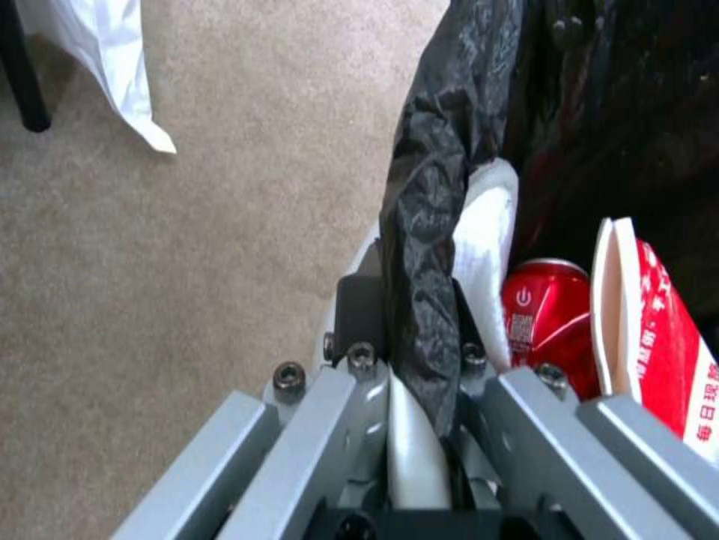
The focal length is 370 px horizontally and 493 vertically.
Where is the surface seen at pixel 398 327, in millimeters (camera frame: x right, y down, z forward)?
(10, 12, 95)

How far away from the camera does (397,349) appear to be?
9.5 centimetres

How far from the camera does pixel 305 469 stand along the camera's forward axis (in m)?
0.065

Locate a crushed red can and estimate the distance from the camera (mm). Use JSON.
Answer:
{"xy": [545, 322], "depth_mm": 179}

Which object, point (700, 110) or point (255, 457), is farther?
point (700, 110)

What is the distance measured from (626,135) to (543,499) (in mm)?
161

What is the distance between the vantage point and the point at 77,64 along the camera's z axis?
474mm

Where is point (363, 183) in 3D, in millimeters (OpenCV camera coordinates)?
(7, -106, 620)

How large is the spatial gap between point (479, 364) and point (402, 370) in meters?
0.020

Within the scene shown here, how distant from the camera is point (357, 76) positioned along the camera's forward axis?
715mm

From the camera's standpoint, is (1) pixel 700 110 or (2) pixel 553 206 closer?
(1) pixel 700 110

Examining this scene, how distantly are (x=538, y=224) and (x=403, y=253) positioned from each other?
13.9 cm

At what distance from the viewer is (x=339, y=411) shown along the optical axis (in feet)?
0.253

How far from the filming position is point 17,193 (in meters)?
0.390

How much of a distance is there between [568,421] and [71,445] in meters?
0.420

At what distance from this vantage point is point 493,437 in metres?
0.086

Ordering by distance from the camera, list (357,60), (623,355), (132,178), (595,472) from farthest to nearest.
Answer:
1. (357,60)
2. (132,178)
3. (623,355)
4. (595,472)

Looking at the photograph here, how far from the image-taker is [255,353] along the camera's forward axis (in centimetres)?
44.2
